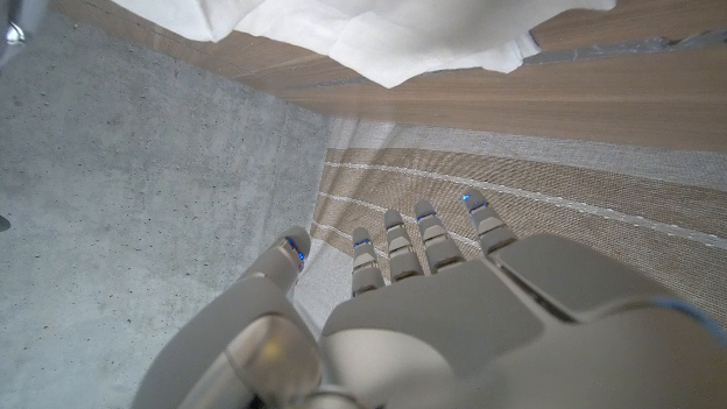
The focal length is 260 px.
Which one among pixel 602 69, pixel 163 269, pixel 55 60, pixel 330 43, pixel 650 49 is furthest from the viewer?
pixel 163 269

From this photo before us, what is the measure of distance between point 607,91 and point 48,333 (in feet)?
3.928

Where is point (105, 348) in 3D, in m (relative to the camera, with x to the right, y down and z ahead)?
(-0.762, 0.392, 0.732)

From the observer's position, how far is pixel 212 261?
862 mm

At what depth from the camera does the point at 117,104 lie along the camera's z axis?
632mm

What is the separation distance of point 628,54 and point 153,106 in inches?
35.32

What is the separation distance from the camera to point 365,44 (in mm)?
266

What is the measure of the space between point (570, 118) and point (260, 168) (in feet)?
2.695

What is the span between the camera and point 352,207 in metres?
0.839

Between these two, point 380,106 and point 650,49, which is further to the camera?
point 380,106

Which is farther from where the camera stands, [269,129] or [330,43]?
[269,129]

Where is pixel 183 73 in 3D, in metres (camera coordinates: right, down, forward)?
(-0.489, -0.324, 0.698)

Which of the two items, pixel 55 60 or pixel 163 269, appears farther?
pixel 163 269

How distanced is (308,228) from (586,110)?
0.917 metres

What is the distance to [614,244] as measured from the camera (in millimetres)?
371

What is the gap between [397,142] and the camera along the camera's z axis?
2.333ft

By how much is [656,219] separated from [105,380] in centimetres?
131.8

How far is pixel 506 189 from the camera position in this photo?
0.487m

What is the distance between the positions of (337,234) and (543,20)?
77.2 cm

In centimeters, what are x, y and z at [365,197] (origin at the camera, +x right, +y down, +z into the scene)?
(0.4, -1.9, 79.7)

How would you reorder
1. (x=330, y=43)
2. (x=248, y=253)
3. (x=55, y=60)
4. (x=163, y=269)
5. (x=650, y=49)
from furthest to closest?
(x=248, y=253)
(x=163, y=269)
(x=55, y=60)
(x=330, y=43)
(x=650, y=49)

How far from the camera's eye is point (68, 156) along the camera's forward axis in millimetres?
601

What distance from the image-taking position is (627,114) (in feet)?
0.941
